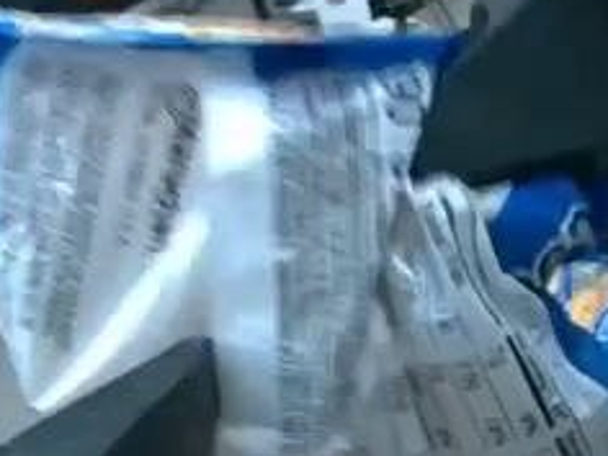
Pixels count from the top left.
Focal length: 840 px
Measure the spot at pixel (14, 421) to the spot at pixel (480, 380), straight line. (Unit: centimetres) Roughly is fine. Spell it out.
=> Two hundred thirty-eight centimetres
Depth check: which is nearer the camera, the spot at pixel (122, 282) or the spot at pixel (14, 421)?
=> The spot at pixel (122, 282)
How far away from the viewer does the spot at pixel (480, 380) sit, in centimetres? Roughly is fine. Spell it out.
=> Eleven centimetres
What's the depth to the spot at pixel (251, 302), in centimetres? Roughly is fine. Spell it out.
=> Eleven centimetres
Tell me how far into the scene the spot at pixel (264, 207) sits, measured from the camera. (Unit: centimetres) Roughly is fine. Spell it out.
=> Eleven centimetres
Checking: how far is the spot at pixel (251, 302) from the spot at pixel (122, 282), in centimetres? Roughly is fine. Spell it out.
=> Two centimetres
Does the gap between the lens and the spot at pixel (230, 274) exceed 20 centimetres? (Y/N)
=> N
